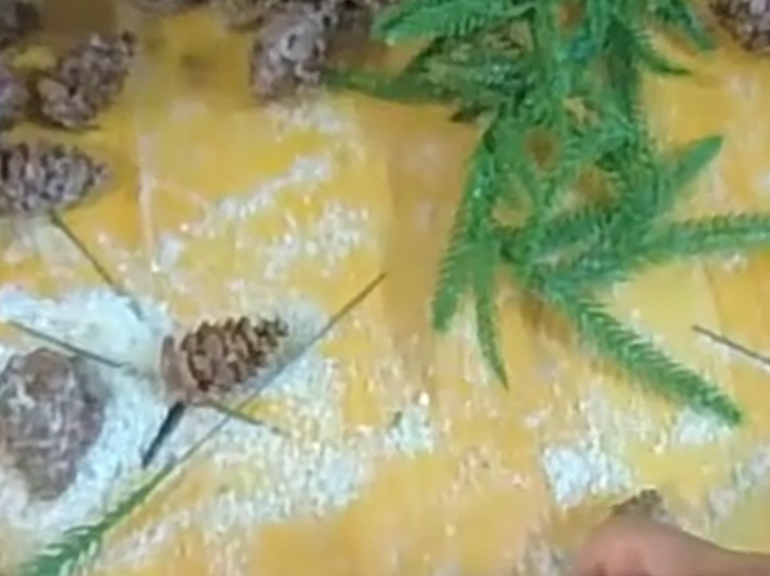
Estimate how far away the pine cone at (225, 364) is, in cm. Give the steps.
Edge pixels: (164, 382), (287, 326)
Physical span ≈ 3.9 cm
Span in the image = sqrt((287 - 164)^2 + (382 - 326)^2) = 135 px
Focal length ≈ 1220 px
Distance = focal length * physical span / span in the image = 1220 * 3.9 / 135 = 35.2 cm
